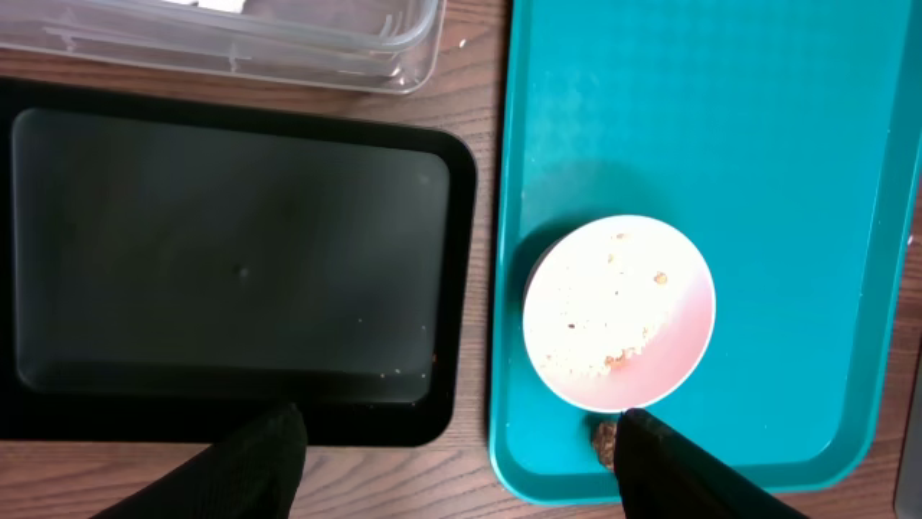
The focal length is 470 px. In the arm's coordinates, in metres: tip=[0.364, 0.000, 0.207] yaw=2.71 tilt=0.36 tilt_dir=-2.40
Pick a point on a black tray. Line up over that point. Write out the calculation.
Black tray: pixel (235, 261)
Spot straight below the gripper: (412, 273)
Offset right in the picture ≈ -0.108 m
Offset up in the picture ≈ 0.008 m
Picture right, in the arm's axes = (cos(yaw), sin(yaw)) = (cos(2.71), sin(2.71)) = (-0.908, 0.418)
Picture up, in the arm's axes = (-sin(yaw), cos(yaw)) = (-0.418, -0.908)
Move = offset right * picture right + offset up * picture up = -0.108 * (-0.908, 0.418) + 0.008 * (-0.418, -0.908) = (0.095, -0.052) m
Target = tip + move = (0.364, 0.000) + (0.095, -0.052) = (0.459, -0.052) m
Length of the move = sqrt(0.095^2 + (-0.052)^2) = 0.108 m
Lined up before moving (within 0.02 m)? 0.108 >= 0.02, so no
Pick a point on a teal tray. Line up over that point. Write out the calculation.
Teal tray: pixel (715, 116)
Spot straight below the gripper: (412, 273)
Offset right in the picture ≈ 0.204 m
Offset up in the picture ≈ 0.106 m
Picture right, in the arm's axes = (cos(yaw), sin(yaw)) = (cos(2.71), sin(2.71)) = (-0.908, 0.418)
Picture up, in the arm's axes = (-sin(yaw), cos(yaw)) = (-0.418, -0.908)
Move = offset right * picture right + offset up * picture up = 0.204 * (-0.908, 0.418) + 0.106 * (-0.418, -0.908) = (-0.230, -0.011) m
Target = tip + move = (0.364, 0.000) + (-0.230, -0.011) = (0.134, -0.011) m
Length of the move = sqrt((-0.230)^2 + (-0.011)^2) = 0.230 m
Lined up before moving (within 0.02 m)? 0.230 >= 0.02, so no
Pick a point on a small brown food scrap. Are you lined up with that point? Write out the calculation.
Small brown food scrap: pixel (602, 434)
Spot straight below the gripper: (412, 273)
Offset right in the picture ≈ 0.128 m
Offset up in the picture ≈ -0.111 m
Picture right, in the arm's axes = (cos(yaw), sin(yaw)) = (cos(2.71), sin(2.71)) = (-0.908, 0.418)
Picture up, in the arm's axes = (-sin(yaw), cos(yaw)) = (-0.418, -0.908)
Move = offset right * picture right + offset up * picture up = 0.128 * (-0.908, 0.418) + (-0.111) * (-0.418, -0.908) = (-0.070, 0.154) m
Target = tip + move = (0.364, 0.000) + (-0.070, 0.154) = (0.294, 0.154) m
Length of the move = sqrt((-0.070)^2 + 0.154^2) = 0.169 m
Lined up (within 0.02 m)? 0.169 >= 0.02, so no
